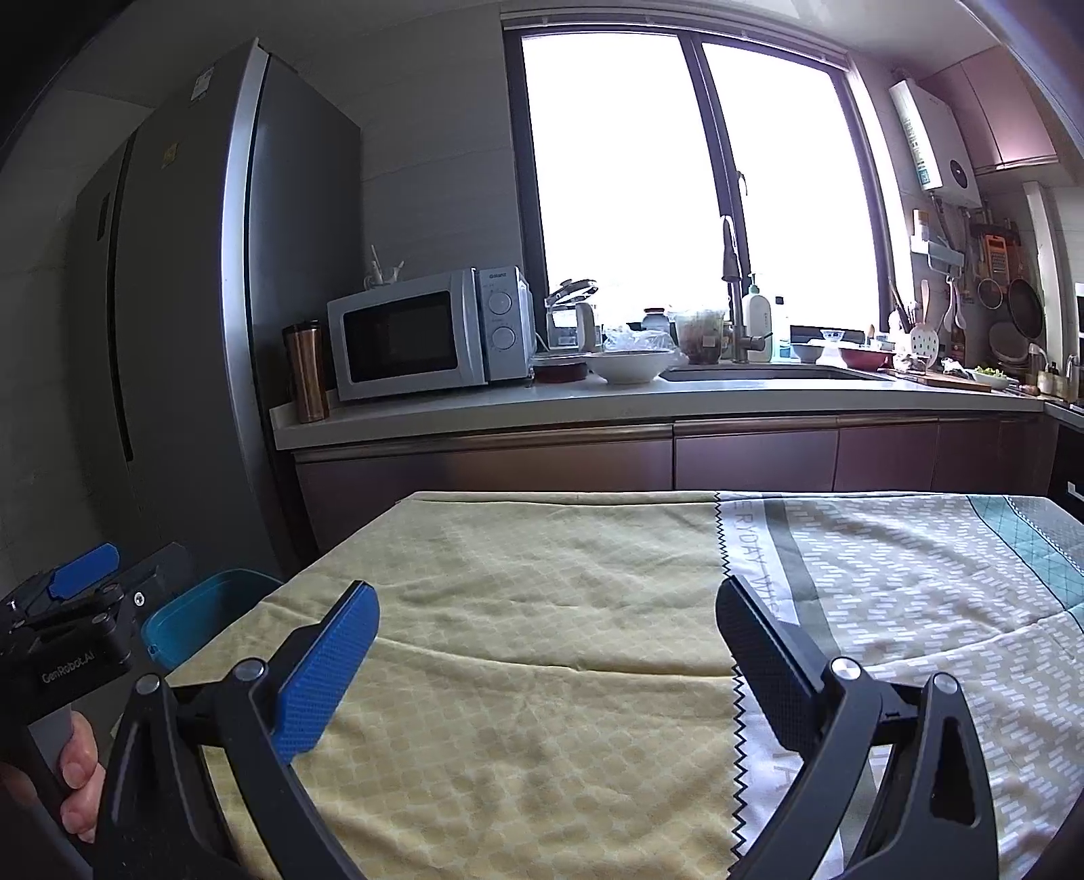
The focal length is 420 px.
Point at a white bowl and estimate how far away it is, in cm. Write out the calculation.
Position in the image: (622, 367)
Edges: (590, 368), (668, 366)
Span in the image = sqrt((668 - 590)**2 + (368 - 366)**2) = 78 px
True span ~ 14.9 cm
Distance from the camera = focal length * true span / span in the image = 420 * 14.9 / 78 = 80.2 cm
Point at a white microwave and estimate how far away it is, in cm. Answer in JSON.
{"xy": [461, 328], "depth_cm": 77.2}
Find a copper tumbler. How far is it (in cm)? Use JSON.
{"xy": [303, 337], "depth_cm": 68.3}
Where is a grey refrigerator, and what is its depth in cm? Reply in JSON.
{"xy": [231, 230], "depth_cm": 51.8}
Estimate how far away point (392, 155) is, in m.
0.978
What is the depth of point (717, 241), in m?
1.132
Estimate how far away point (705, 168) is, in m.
1.051
